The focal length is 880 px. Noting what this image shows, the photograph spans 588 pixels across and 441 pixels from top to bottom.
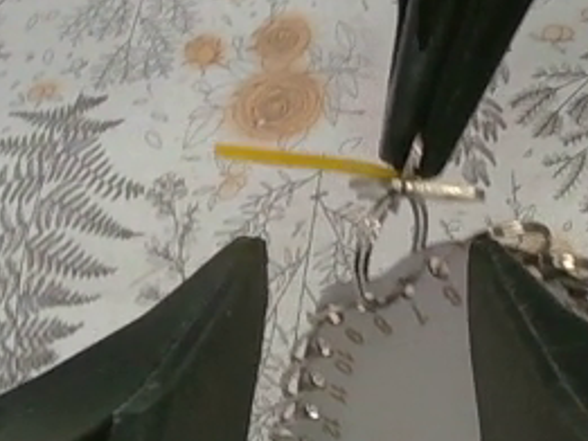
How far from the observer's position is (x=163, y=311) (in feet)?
0.370

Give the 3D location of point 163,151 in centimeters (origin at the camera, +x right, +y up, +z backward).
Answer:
(-5.7, 3.1, -39.3)

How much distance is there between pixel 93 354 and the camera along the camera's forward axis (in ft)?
0.326

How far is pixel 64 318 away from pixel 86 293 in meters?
0.013

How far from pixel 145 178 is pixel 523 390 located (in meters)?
0.308

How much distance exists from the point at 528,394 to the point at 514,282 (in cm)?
3.1

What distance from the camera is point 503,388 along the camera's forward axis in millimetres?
106

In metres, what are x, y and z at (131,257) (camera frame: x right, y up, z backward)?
(-0.064, -0.014, -0.364)

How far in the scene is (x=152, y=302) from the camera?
0.350 m

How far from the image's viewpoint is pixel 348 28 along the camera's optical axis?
0.409 m

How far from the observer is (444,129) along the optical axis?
0.460ft

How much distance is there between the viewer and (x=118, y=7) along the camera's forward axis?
0.456 m

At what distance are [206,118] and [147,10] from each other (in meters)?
0.088

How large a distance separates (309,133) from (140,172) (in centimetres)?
7.5

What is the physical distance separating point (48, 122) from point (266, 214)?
5.02 inches

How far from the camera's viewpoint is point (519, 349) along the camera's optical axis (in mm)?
96

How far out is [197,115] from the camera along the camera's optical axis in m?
0.400

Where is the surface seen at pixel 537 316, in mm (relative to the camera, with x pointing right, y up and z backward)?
(30, -12, -105)
